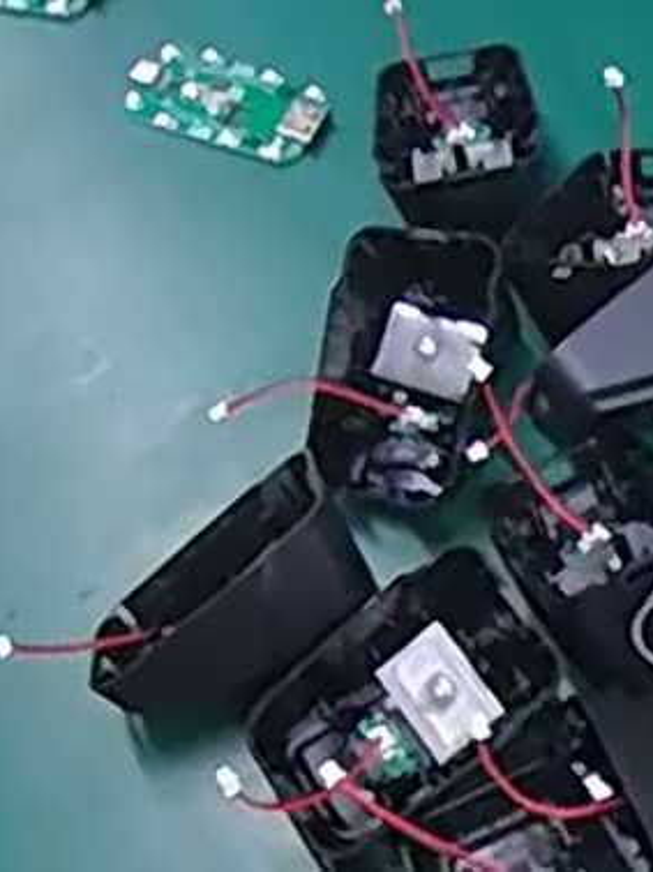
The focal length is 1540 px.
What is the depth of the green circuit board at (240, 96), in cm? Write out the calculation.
Opposite edges: (129, 68), (321, 135)
True span ≈ 6.2 cm
Apparent span = √((321 − 129)² + (135 − 68)²) = 203 px
Distance from the camera = focal length × true span ÷ apparent span = 1540 × 6.2 ÷ 203 = 47.0 cm
